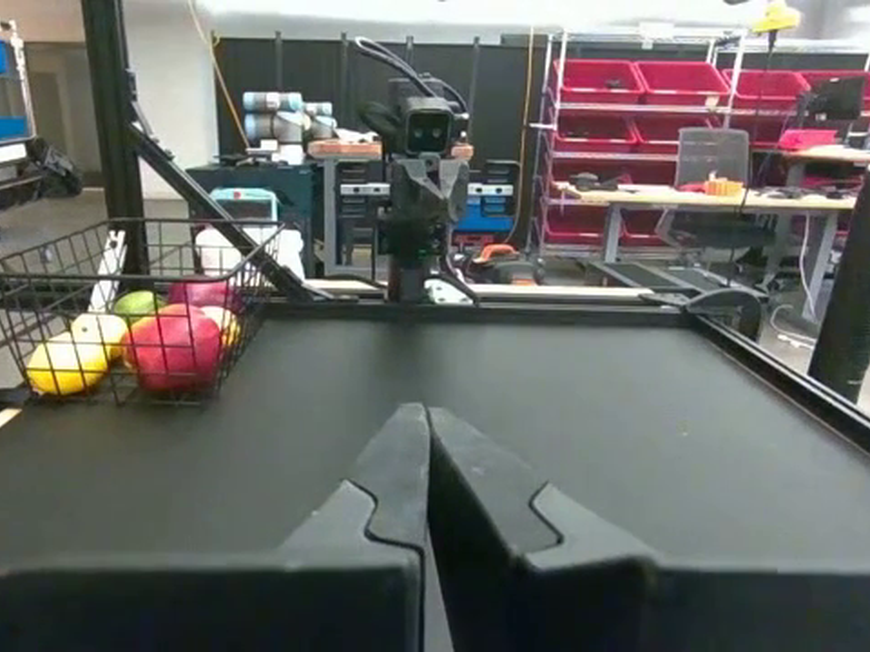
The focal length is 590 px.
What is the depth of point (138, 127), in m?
0.691
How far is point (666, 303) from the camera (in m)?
0.773
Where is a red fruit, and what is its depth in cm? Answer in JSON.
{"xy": [173, 341], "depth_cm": 51.2}
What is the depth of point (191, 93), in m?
4.154
